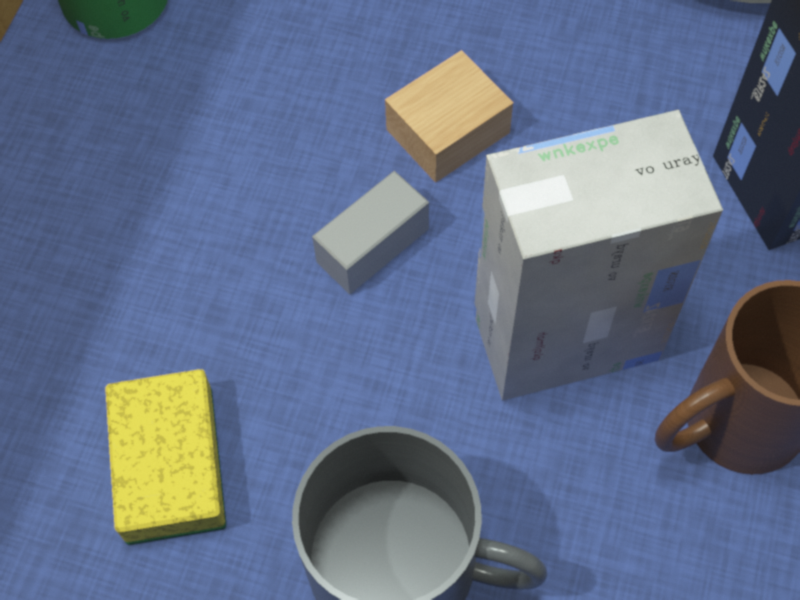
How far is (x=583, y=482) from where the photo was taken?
2.290 ft

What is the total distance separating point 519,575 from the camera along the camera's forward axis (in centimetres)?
64.3

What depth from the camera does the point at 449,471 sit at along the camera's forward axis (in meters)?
0.639

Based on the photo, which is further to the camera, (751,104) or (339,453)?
(751,104)

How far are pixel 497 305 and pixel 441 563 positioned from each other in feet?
0.470

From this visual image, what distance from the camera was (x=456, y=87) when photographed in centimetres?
77.8

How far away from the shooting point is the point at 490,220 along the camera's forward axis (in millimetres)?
620

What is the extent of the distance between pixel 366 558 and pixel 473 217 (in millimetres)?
224

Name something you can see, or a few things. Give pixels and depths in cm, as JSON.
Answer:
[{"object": "box", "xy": [589, 251], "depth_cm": 57.6}, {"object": "sponge", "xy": [164, 457], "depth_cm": 67.8}]

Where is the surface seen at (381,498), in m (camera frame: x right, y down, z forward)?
(-0.010, 0.110, 0.692)

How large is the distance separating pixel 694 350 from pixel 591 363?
7.1 centimetres

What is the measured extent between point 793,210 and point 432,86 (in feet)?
0.752

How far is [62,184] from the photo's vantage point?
31.12 inches

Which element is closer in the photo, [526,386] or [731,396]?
[731,396]

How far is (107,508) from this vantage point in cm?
69.6

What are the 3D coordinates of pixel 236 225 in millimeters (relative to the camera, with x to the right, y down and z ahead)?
(-101, -46, 775)

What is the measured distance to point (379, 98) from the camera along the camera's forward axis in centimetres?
81.5

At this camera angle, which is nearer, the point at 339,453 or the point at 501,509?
the point at 339,453
